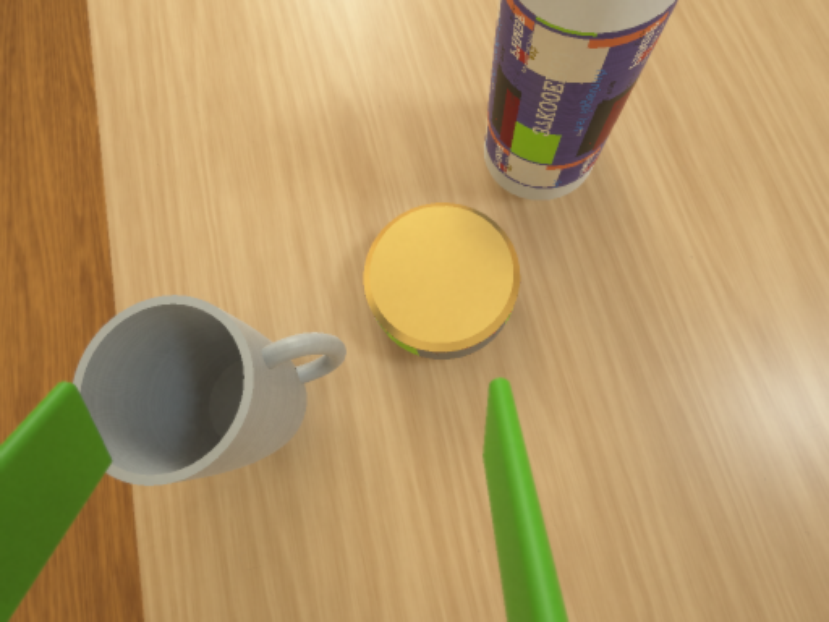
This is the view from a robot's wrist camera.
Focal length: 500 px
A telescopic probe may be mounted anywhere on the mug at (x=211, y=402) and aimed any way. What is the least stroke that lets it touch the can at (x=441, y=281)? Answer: around 24 mm
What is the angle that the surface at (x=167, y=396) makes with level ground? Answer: around 85°
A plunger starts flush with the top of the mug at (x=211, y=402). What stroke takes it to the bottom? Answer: around 95 mm
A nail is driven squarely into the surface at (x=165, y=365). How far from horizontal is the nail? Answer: around 3°
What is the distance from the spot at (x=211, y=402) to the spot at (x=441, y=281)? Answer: around 153 mm
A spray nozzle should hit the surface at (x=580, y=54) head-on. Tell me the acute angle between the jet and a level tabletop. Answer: around 0°
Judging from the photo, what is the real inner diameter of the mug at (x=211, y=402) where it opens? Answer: around 68 mm
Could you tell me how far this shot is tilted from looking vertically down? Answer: around 15°
